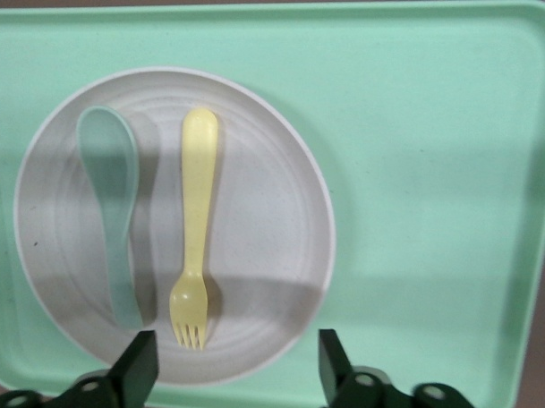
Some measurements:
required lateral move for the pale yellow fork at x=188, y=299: Left.
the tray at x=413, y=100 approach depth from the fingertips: 5.0 centimetres.
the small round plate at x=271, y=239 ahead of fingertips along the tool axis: 6.5 centimetres.
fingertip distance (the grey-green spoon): 13.8 centimetres.
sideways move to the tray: Right by 10.0 centimetres.
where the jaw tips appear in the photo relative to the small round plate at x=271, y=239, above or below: Below.
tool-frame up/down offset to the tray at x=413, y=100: Up by 12.2 centimetres.
